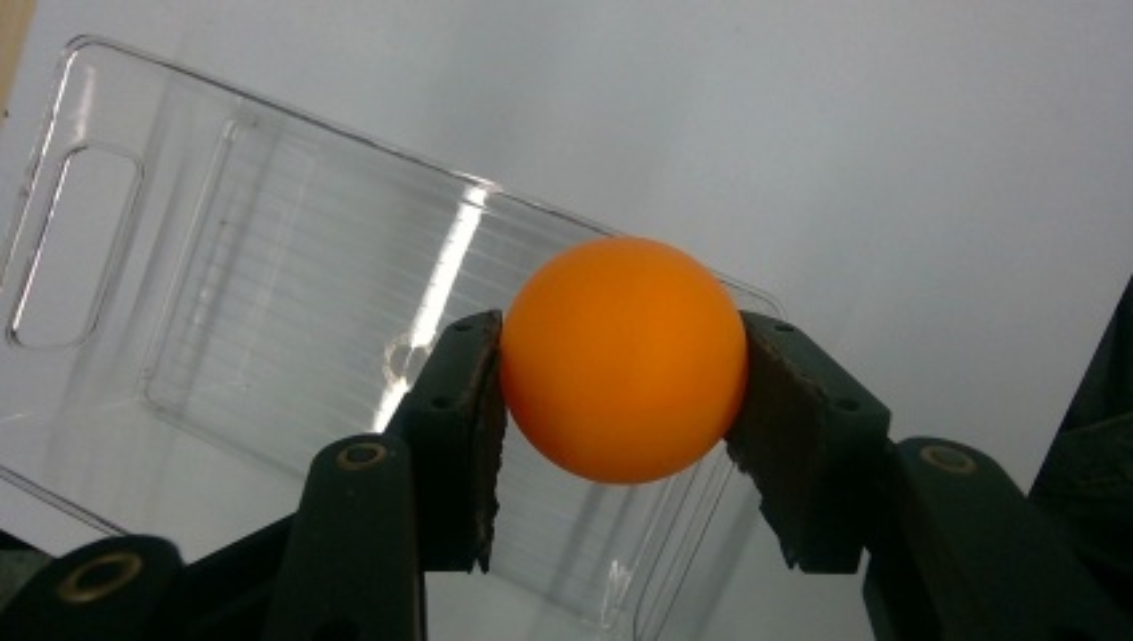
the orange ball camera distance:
7.4 cm
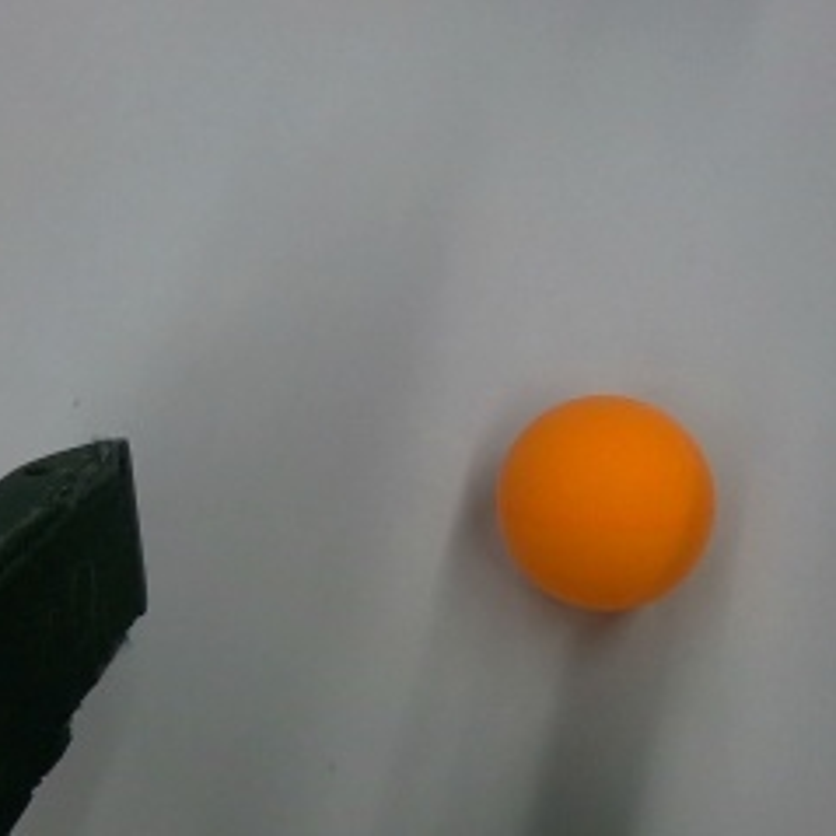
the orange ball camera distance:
13.3 cm
